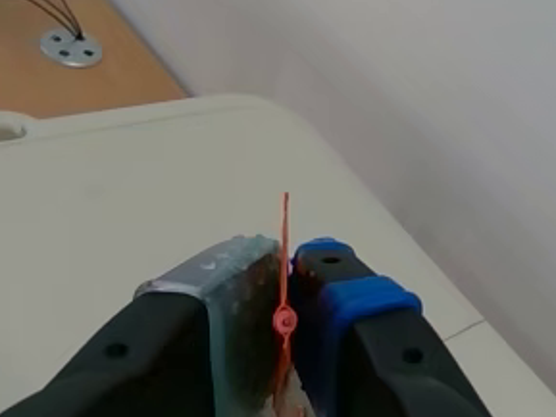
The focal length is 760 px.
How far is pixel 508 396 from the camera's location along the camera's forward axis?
1.587 feet

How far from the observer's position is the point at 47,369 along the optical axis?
40.4 centimetres

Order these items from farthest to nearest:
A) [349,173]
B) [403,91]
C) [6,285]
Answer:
[403,91] → [349,173] → [6,285]

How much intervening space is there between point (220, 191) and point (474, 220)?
260mm

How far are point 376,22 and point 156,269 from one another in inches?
14.05

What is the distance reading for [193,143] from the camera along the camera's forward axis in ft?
1.858

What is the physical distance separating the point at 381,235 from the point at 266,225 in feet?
0.299

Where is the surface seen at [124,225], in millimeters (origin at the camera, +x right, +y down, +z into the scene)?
(-96, 12, 491)

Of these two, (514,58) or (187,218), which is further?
(514,58)

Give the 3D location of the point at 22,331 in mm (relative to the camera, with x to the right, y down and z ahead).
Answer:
(-136, 67, 417)

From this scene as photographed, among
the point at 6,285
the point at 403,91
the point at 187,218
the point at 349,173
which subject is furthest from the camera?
the point at 403,91

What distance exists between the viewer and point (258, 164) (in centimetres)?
57.5

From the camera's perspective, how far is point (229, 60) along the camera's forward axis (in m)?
0.893

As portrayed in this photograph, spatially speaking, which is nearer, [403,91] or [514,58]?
[514,58]

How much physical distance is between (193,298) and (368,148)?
2.195ft

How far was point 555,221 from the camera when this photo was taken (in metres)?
0.611

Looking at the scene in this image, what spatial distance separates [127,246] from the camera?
1.575 feet

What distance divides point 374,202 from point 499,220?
14.2 centimetres

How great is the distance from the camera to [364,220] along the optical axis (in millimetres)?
566

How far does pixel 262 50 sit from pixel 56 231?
1.428ft

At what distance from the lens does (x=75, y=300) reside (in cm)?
44.1

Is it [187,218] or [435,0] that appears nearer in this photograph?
[187,218]

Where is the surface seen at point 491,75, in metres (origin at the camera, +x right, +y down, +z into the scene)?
(0.180, -0.112, 0.625)
